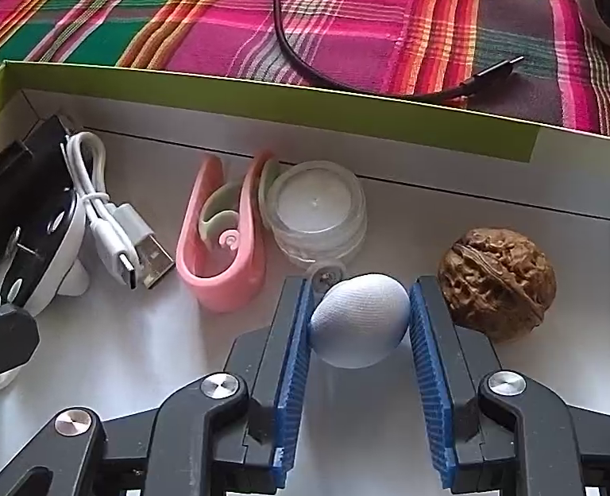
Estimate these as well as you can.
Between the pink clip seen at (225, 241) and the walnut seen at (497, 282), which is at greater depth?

The pink clip

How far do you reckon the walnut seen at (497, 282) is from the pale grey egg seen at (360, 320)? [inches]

1.3 inches

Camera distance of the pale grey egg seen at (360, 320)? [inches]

4.3 inches

